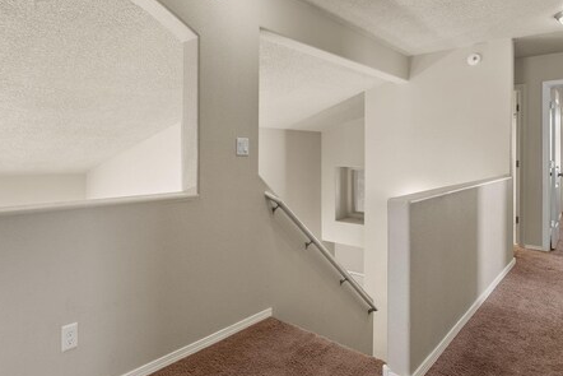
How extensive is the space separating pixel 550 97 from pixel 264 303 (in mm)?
4460

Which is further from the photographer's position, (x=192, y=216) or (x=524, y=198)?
(x=524, y=198)

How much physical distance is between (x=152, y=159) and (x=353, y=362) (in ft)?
10.6

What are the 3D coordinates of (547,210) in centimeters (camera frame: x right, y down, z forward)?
(301, 24, 510)

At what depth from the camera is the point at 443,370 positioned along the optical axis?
7.71ft

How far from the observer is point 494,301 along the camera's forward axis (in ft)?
11.3

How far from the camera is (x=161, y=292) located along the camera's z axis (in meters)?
2.14

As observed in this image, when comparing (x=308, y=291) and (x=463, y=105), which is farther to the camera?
(x=463, y=105)

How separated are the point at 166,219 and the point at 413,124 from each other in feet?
12.0

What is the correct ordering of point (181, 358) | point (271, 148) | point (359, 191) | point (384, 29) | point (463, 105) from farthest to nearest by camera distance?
1. point (359, 191)
2. point (271, 148)
3. point (463, 105)
4. point (384, 29)
5. point (181, 358)

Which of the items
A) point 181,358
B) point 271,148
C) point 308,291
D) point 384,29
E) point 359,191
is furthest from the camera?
point 359,191

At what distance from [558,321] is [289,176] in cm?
383

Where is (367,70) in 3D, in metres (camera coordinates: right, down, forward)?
(0.85, -1.18, 4.17)

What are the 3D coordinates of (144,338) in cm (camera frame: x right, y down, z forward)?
(-70, 76, 209)

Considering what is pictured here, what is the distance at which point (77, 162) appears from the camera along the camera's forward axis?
15.5 ft

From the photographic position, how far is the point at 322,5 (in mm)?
3177

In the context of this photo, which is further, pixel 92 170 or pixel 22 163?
pixel 92 170

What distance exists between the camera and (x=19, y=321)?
1.63 meters

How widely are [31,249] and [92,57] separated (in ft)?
5.43

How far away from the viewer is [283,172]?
6.20 metres

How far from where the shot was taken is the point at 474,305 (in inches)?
127

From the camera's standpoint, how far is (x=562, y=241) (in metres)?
5.77

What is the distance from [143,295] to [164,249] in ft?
0.81
